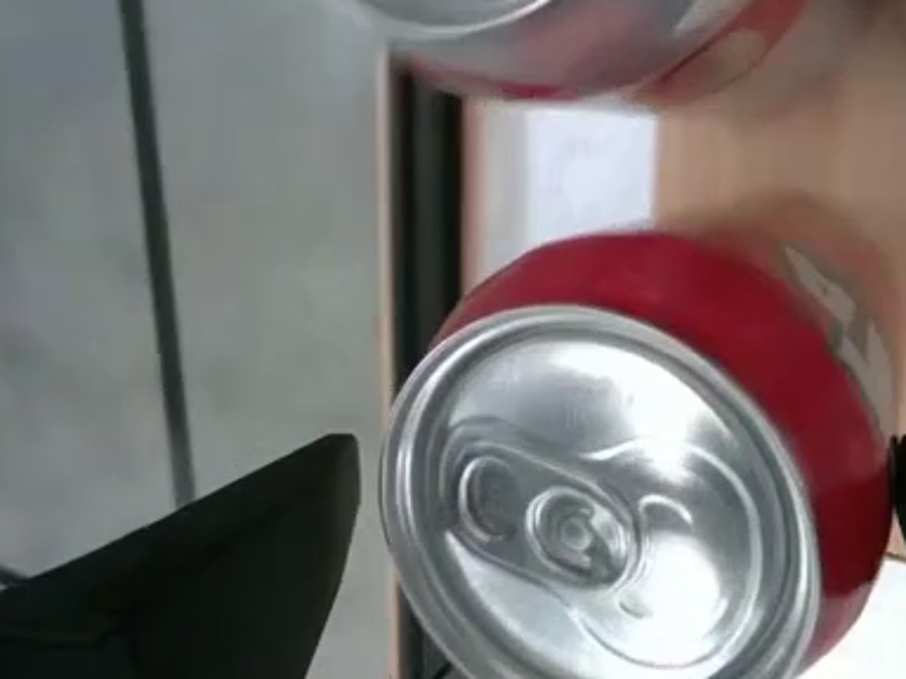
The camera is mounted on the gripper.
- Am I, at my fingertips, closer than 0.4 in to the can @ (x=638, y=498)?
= no
